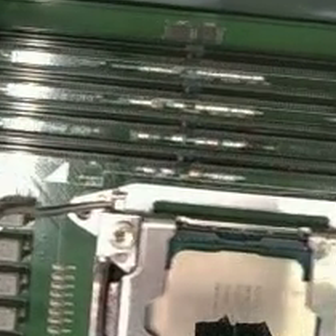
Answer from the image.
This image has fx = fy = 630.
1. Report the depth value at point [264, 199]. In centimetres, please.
19.3 centimetres
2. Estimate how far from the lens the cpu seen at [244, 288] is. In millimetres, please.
190 millimetres
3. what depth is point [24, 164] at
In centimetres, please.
19.7 centimetres
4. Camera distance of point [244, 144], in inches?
7.6 inches
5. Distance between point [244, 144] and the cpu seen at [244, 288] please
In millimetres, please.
43 millimetres
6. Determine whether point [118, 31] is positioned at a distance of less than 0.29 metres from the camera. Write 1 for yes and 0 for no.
1
